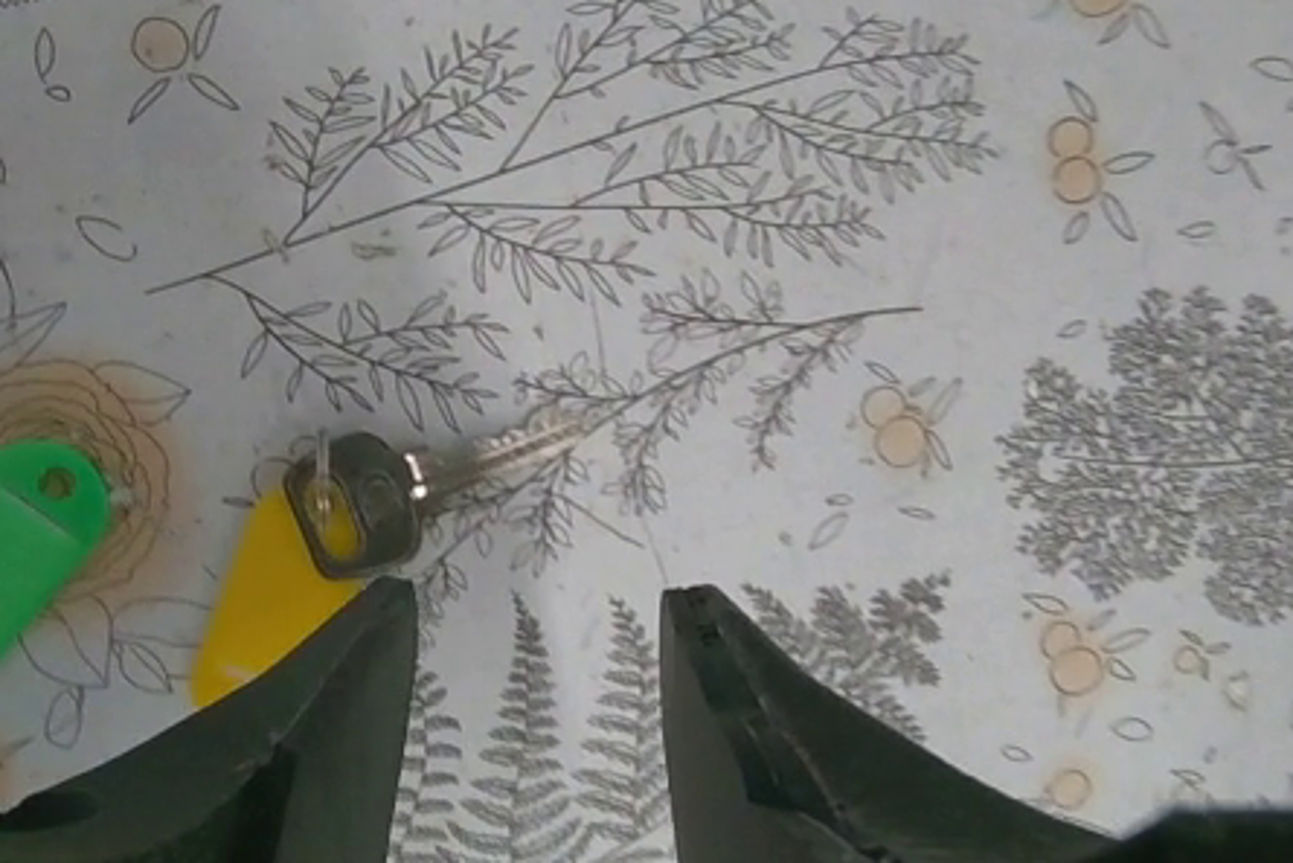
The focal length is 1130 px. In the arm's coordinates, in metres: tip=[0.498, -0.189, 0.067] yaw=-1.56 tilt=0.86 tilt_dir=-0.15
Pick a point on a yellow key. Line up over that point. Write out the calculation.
Yellow key: at (277, 597)
Spot straight below the gripper: (482, 558)
Error right in the image ≈ -0.036 m
Error up in the image ≈ -0.007 m
Image right, in the arm's axes = (cos(yaw), sin(yaw)) = (cos(-1.56), sin(-1.56)) = (0.011, -1.000)
Image up, in the arm's axes = (-sin(yaw), cos(yaw)) = (1.000, 0.011)
Move = error right · image right + error up · image up = -0.036 · (0.011, -1.000) + (-0.007) · (1.000, 0.011) = (-0.007, 0.036) m
Goal = tip + move = (0.498, -0.189) + (-0.007, 0.036) = (0.491, -0.153) m
Length of the move = √((-0.007)² + 0.036²) = 0.037 m
Lined up before the move (within 0.02 m)? 0.037 ≥ 0.02, so no
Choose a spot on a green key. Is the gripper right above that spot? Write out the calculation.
Green key: at (24, 521)
Spot straight below the gripper: (482, 558)
Error right in the image ≈ -0.077 m
Error up in the image ≈ 0.008 m
Image right, in the arm's axes = (cos(yaw), sin(yaw)) = (cos(-1.56), sin(-1.56)) = (0.011, -1.000)
Image up, in the arm's axes = (-sin(yaw), cos(yaw)) = (1.000, 0.011)
Move = error right · image right + error up · image up = -0.077 · (0.011, -1.000) + 0.008 · (1.000, 0.011) = (0.007, 0.077) m
Goal = tip + move = (0.498, -0.189) + (0.007, 0.077) = (0.505, -0.112) m
Length of the move = √(0.007² + 0.077²) = 0.077 m
Lined up (within 0.02 m)? 0.077 ≥ 0.02, so no
